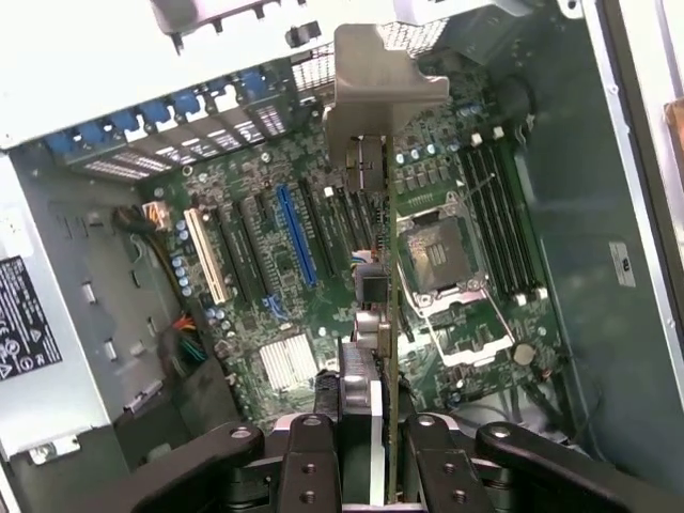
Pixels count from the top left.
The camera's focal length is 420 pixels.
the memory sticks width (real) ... 39 millimetres.
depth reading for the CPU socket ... 382 millimetres.
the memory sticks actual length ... 138 millimetres.
